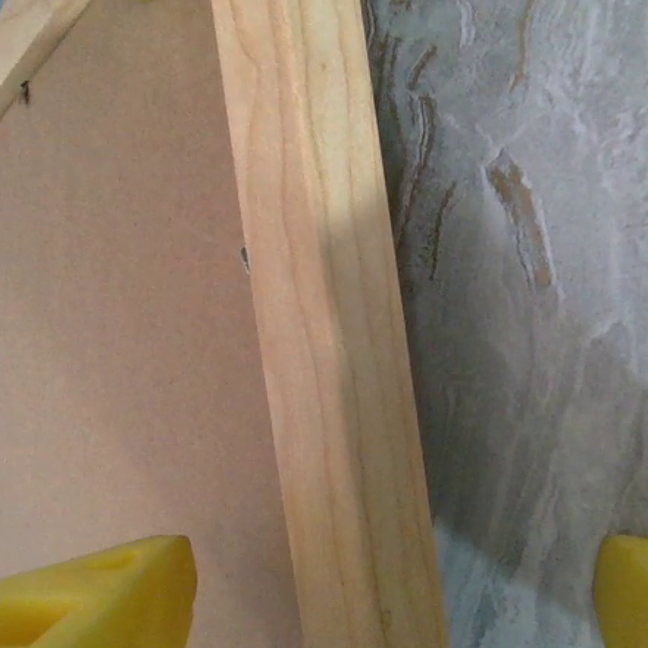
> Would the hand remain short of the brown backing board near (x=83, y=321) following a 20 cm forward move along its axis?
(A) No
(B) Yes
A
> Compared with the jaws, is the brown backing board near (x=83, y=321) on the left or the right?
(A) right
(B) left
B
